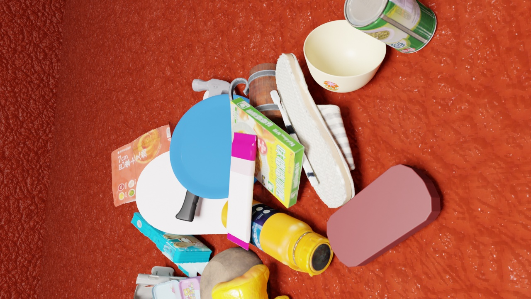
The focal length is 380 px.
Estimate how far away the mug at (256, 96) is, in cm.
72.4
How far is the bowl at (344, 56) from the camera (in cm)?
58.5
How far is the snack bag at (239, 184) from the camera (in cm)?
66.5
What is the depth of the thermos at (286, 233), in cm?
67.4
